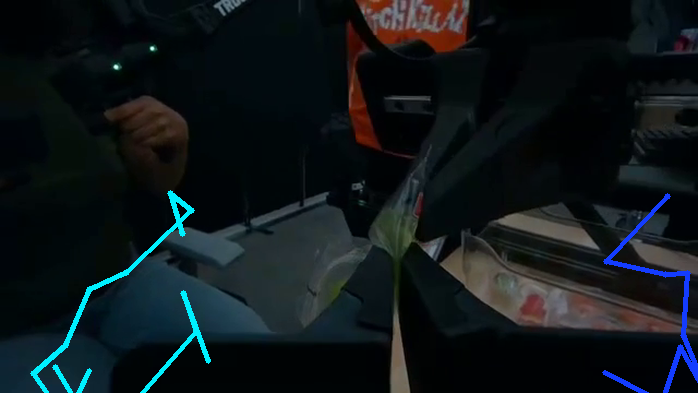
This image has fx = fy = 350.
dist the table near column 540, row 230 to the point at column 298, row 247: 187.8 cm.
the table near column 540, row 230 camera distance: 54.1 cm.
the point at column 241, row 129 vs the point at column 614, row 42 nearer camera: The point at column 614, row 42.
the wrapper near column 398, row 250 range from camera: 9.9 cm.
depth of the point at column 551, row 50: 12.1 cm.
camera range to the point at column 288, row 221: 268.3 cm.
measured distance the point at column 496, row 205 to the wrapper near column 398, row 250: 4.6 cm.
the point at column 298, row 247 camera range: 228.9 cm.
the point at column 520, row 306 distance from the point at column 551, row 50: 36.1 cm.
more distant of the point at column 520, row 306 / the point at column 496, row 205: The point at column 520, row 306.
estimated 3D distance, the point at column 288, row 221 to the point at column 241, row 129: 75.7 cm.
